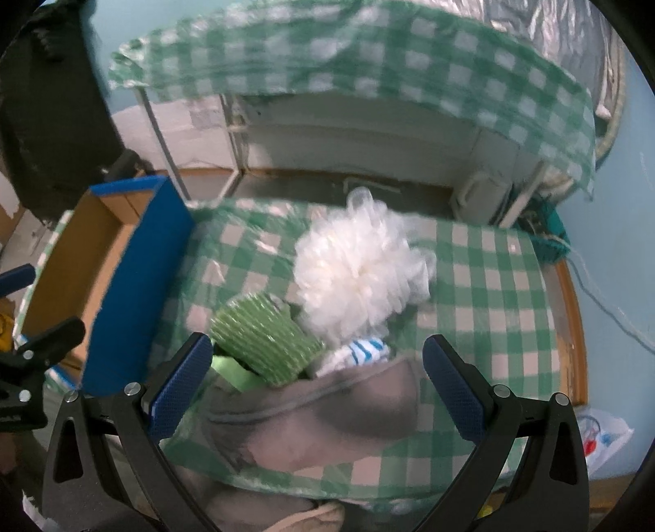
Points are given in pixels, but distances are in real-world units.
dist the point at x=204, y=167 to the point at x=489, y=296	117.4 centimetres.
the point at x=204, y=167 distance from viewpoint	102.8 centimetres.
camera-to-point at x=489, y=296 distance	32.6 centimetres.
